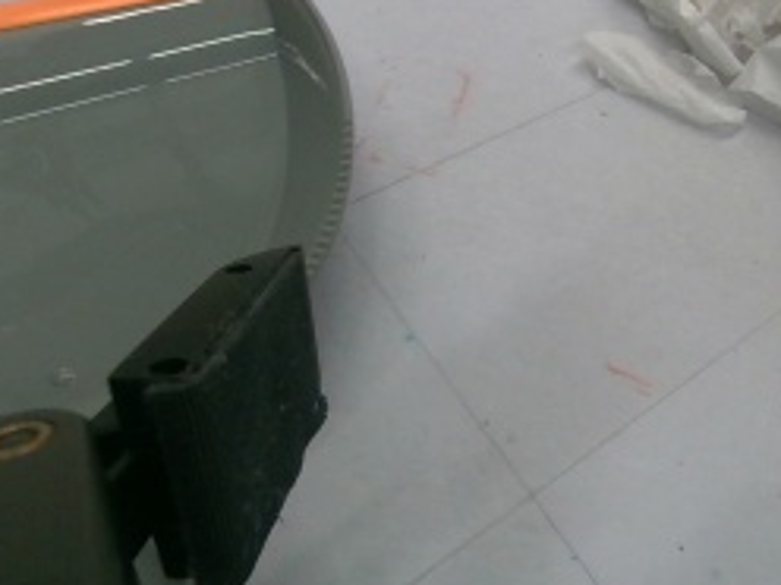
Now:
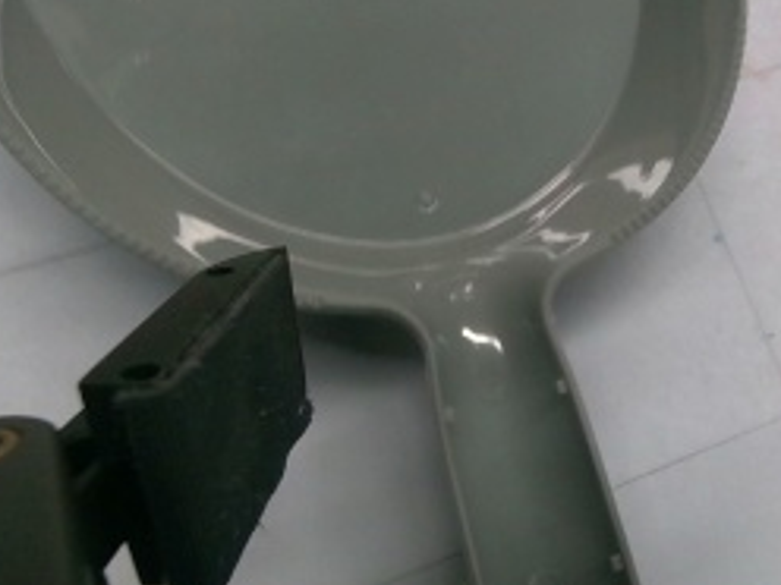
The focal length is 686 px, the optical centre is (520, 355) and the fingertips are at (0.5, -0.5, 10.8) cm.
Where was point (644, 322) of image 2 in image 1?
[339, 445]
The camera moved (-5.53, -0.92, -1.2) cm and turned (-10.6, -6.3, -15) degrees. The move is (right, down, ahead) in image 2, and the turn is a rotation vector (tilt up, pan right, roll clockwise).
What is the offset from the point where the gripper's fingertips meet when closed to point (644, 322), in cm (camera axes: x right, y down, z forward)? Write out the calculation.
Match in image 1: (339, 445)
Lens distortion: small
Corrected for the turn = (339, 445) rotated by (10.6, 6.3, 15) degrees = (417, 279)
Shift in x = 417 - 644 = -227 px
Pixels from centre = 417 - 520 = -103 px
Depth = (focal length × move right - pixels from centre × move ahead) / shift = (686 × (-5.53) - (-103) × (-1.2)) / (-227) = (-3793.58 - 123.6) / (-227) = -3917.18 / (-227) = 17.3 cm
Right of the camera = (x - centre x) × depth / focal length = (644 - 520) × 17.3 / 686 = 3.1 cm
Down from the camera = (y - centre y) × depth / focal length = (322 - 355) × 17.3 / 686 = -0.8 cm
Offset = (right, down, depth) - fingertips = (3.1, -0.8, 17.3) - (0.5, -0.5, 10.8) = (2.6, -0.3, 6.5) cm
Between the fingers? no
